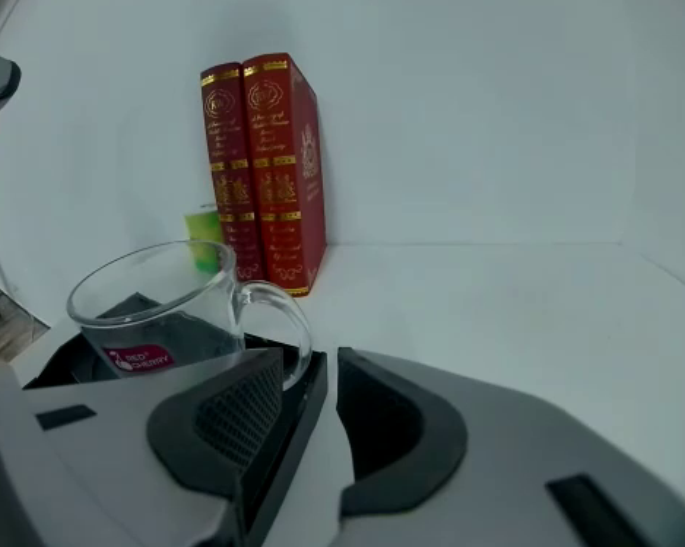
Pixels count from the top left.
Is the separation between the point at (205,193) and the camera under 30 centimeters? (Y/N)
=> N.
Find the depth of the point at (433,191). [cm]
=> 37.5 centimeters.
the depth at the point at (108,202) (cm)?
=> 37.7 centimeters.
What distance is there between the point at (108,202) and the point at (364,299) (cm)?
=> 69.2 centimeters.
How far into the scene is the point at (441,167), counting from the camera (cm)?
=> 35.2 centimeters.
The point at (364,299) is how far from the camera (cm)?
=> 29.1 centimeters.
